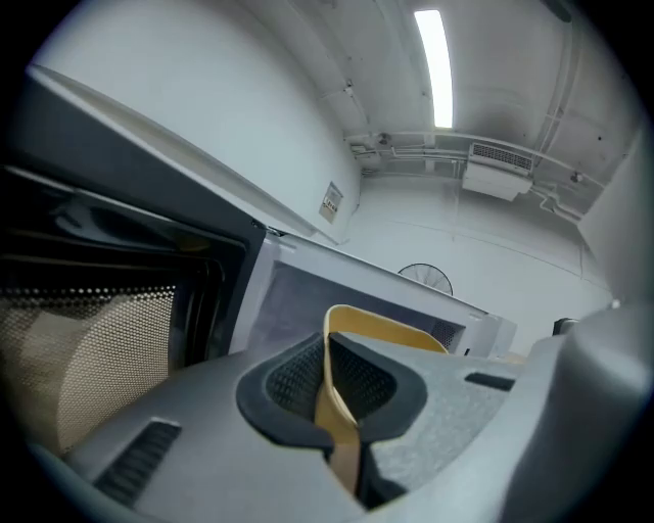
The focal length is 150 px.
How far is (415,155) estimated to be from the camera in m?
2.035

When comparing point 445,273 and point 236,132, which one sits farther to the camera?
point 445,273

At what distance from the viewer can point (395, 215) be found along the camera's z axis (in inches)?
101.73

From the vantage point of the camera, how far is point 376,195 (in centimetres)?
287.1

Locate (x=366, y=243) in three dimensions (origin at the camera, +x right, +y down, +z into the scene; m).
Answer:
(0.735, -0.263, 2.773)

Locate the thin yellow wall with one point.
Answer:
[383, 328]

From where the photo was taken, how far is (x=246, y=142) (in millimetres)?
1133

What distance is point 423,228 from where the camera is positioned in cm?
228.1

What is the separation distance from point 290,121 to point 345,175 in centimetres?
137.8

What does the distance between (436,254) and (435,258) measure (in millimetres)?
68

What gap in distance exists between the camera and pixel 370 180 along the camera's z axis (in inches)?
118.84

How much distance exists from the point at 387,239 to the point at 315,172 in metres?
1.627

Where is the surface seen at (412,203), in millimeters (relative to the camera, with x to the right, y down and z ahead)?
(1539, -972, 2462)

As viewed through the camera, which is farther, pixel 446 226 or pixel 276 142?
pixel 446 226

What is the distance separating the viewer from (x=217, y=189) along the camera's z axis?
118.8 cm

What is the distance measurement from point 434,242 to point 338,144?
218.9cm

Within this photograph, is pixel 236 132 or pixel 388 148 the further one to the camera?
pixel 388 148

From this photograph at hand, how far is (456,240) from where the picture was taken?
1966mm
